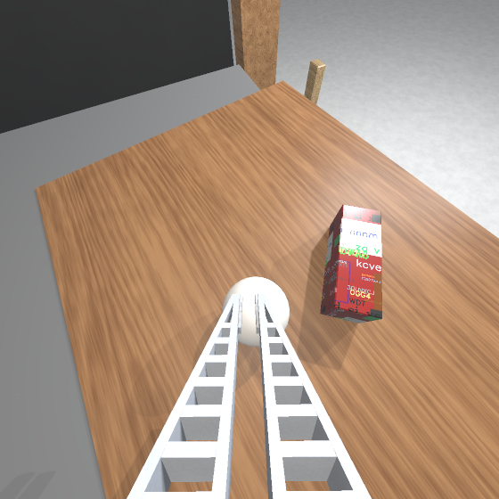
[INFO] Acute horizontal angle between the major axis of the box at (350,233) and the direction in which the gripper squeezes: 75 deg
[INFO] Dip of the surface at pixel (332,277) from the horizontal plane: 89 deg
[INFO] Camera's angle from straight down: 25 deg
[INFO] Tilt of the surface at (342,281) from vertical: 89 deg
